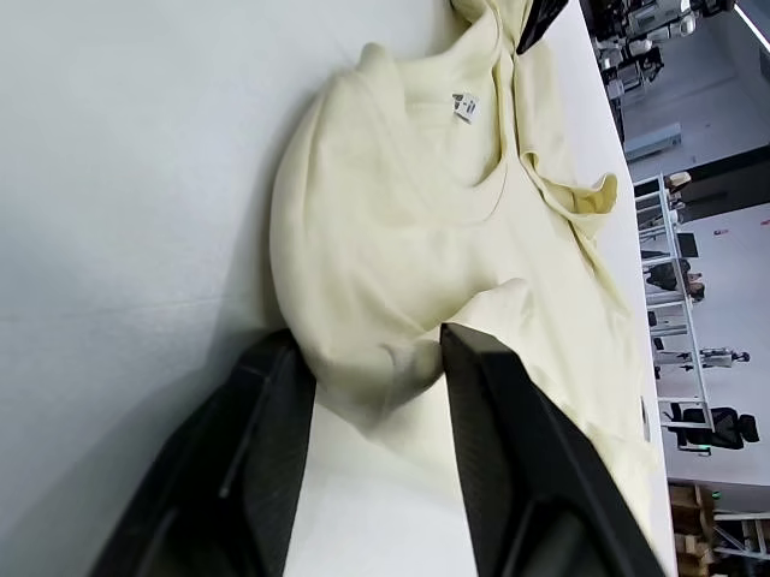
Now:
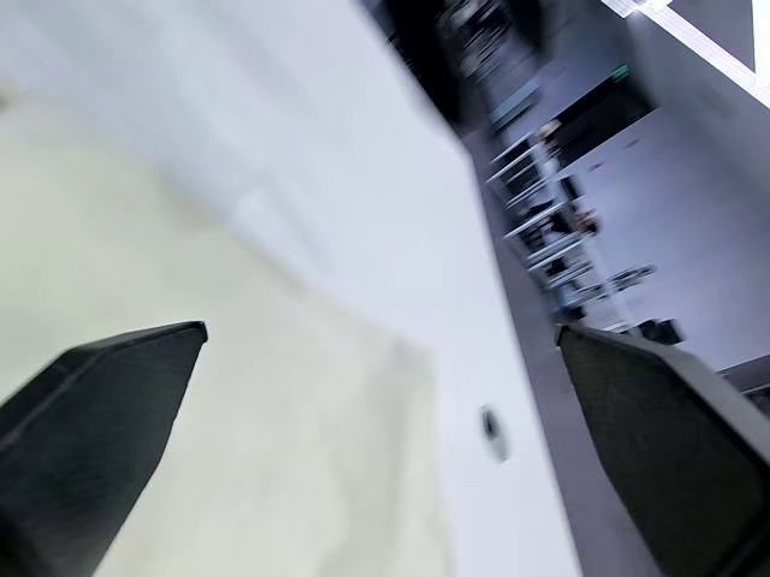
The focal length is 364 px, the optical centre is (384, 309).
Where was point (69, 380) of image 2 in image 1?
on the gripper
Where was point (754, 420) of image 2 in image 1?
on the gripper
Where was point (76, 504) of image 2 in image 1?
on the gripper
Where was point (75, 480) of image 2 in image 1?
on the gripper
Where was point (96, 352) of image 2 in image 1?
on the gripper
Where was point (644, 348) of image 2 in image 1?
on the gripper
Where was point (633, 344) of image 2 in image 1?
on the gripper
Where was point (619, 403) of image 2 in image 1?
on the gripper
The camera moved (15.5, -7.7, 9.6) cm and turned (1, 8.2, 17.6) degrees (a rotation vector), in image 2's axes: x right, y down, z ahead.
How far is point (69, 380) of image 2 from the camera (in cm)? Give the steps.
Same point in image 1: it moves with the camera, so can't triangulate
Depth by eye ≈ 5.6 cm
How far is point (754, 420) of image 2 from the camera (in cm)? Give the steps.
Same point in image 1: it moves with the camera, so can't triangulate
Depth by eye ≈ 5.2 cm
